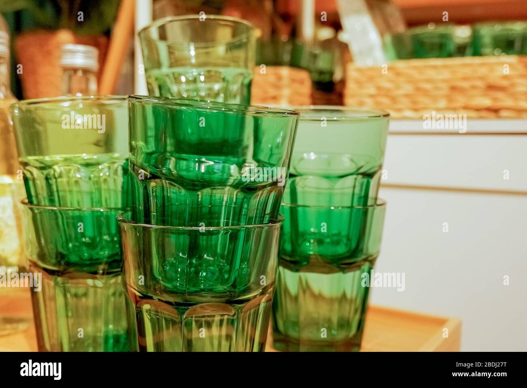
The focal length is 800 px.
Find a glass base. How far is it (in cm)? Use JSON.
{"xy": [313, 345], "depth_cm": 52.9}
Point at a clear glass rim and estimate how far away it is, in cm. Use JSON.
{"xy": [215, 105], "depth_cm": 43.6}
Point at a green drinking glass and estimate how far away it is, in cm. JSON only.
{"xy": [206, 162], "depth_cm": 44.5}
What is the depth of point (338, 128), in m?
0.525
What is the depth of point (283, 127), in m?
0.452
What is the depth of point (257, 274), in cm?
45.4
